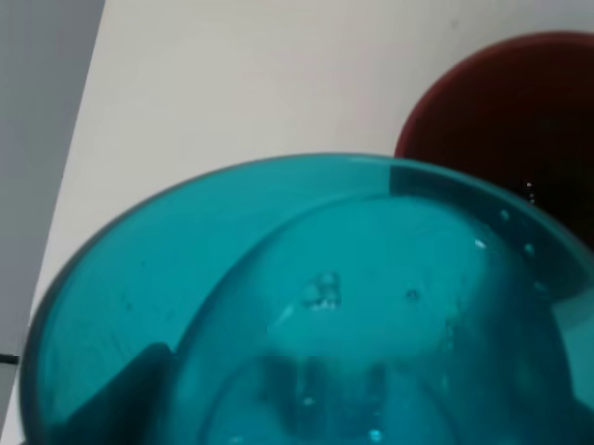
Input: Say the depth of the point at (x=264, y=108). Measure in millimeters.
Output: 333 mm.
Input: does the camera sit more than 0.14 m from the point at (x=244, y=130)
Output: Yes.
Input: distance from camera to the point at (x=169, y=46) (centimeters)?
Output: 37.4 cm.
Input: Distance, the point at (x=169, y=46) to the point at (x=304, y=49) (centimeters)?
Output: 9.8 cm.
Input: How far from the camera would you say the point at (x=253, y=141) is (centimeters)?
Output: 33.0 cm.
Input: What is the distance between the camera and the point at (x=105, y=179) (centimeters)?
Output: 36.7 cm.
